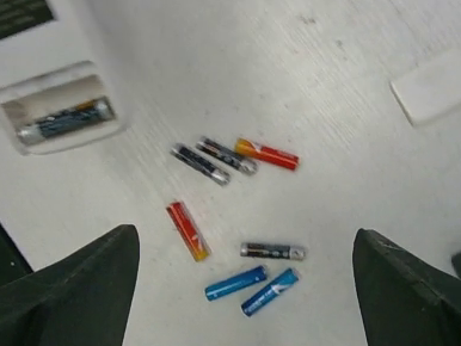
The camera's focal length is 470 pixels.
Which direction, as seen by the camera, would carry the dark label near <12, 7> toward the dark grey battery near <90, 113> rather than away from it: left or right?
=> Right
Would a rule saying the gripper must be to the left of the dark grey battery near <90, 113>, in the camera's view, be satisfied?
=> No
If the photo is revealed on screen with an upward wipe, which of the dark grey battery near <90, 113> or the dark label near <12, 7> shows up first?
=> The dark grey battery
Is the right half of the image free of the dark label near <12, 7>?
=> Yes
